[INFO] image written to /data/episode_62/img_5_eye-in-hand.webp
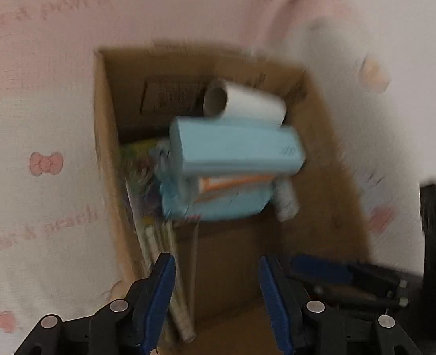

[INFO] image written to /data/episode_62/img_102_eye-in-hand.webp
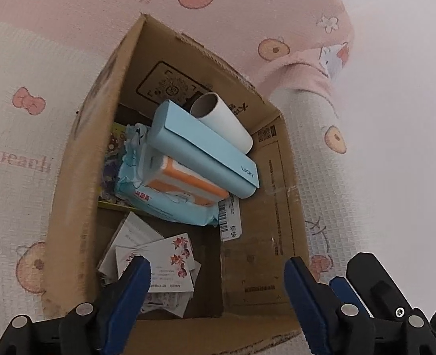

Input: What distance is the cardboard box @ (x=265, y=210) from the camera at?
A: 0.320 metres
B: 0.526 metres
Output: A
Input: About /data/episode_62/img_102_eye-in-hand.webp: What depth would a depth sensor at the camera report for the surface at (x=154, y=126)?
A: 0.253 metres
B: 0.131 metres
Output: A
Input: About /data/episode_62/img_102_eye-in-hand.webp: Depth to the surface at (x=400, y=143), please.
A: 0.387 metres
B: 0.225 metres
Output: A
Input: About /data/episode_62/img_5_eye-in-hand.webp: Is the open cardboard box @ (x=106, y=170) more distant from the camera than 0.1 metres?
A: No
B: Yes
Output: B
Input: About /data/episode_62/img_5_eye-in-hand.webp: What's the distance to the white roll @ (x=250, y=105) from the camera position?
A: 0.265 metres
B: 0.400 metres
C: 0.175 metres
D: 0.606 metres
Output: A
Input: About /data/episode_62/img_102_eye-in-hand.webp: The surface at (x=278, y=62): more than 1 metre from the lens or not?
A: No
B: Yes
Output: A
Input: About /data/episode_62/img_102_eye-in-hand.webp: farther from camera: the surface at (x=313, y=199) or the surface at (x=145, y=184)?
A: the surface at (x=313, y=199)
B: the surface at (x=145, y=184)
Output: A
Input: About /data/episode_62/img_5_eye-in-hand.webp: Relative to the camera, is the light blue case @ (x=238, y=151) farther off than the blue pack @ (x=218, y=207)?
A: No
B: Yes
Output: A
